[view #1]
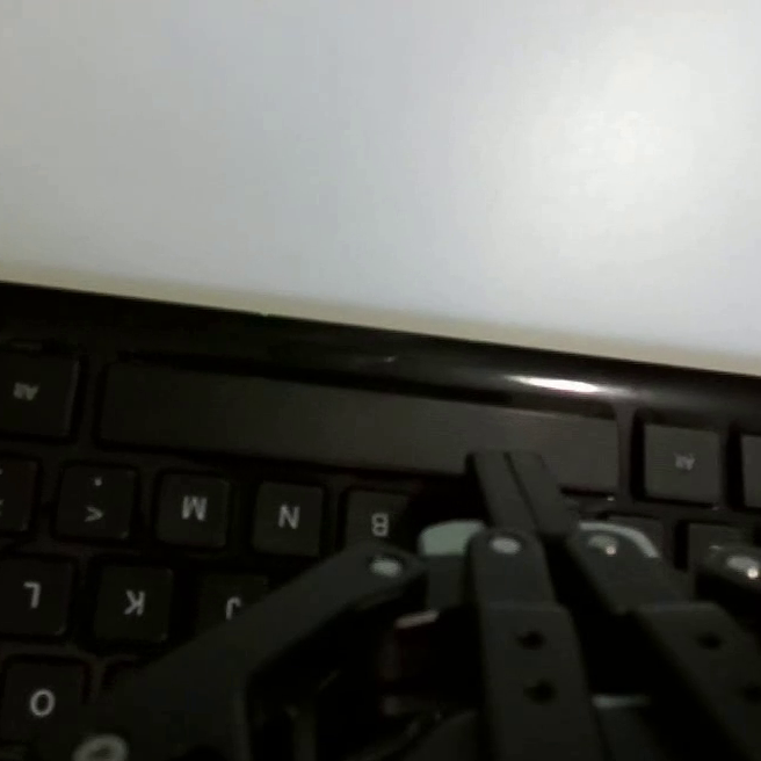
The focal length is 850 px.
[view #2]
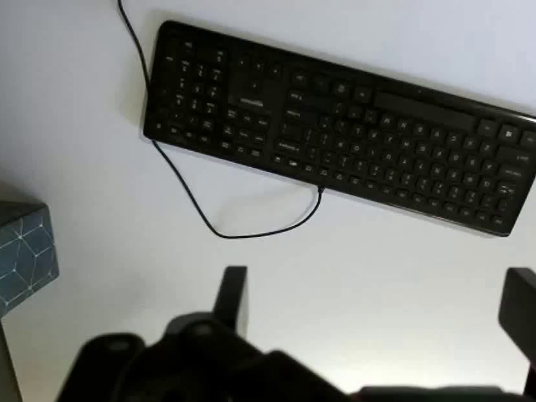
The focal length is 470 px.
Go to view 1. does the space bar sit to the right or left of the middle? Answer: Left
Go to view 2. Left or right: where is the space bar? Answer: Right
